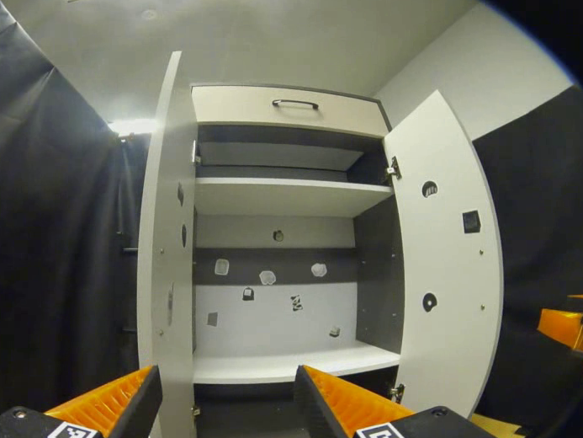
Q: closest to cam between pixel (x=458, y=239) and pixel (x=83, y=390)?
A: Closer: pixel (x=458, y=239)
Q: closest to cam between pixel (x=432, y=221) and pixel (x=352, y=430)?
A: Closer: pixel (x=352, y=430)
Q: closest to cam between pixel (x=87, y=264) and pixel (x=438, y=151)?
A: Closer: pixel (x=438, y=151)
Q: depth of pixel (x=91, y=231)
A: Somewhere near 82.0 cm.
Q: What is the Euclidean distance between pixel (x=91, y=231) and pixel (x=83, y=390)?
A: Somewhere around 70.5 cm.
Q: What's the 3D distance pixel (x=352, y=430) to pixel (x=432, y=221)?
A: My estimate is 48.2 cm.
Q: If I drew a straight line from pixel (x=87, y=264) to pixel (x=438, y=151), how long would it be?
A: Around 113.1 cm, point to point.
